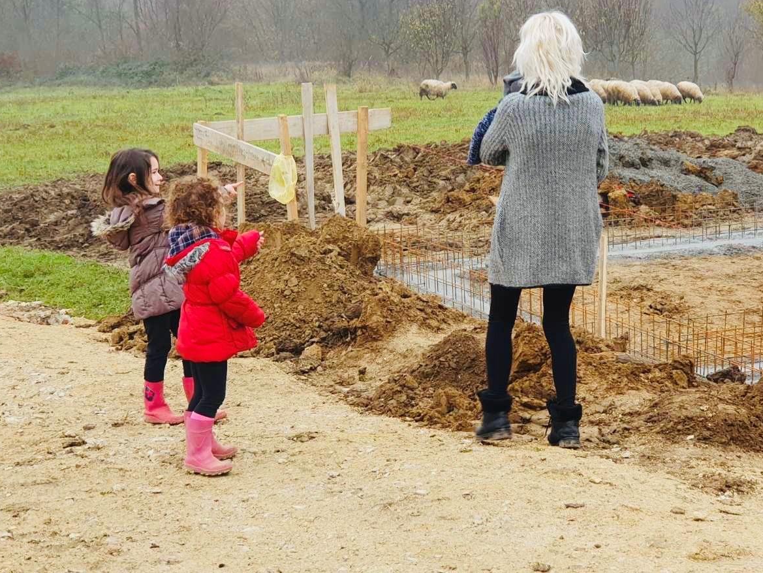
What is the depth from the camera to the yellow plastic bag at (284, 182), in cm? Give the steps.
Edges: (285, 154), (280, 203)
Real size across the view ≈ 32.2 cm
Apparent size = sqrt((285 - 280)^2 + (203 - 154)^2) = 49 px
Focal length ≈ 1060 px
Distance = focal length * real size / apparent size = 1060 * 32.2 / 49 = 696.6 cm
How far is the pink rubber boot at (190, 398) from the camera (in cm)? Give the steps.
Edges: (182, 415), (228, 415)
Real size across the view ≈ 23.2 cm
Apparent size = 228 - 182 = 46 px
Distance = focal length * real size / apparent size = 1060 * 23.2 / 46 = 534.6 cm
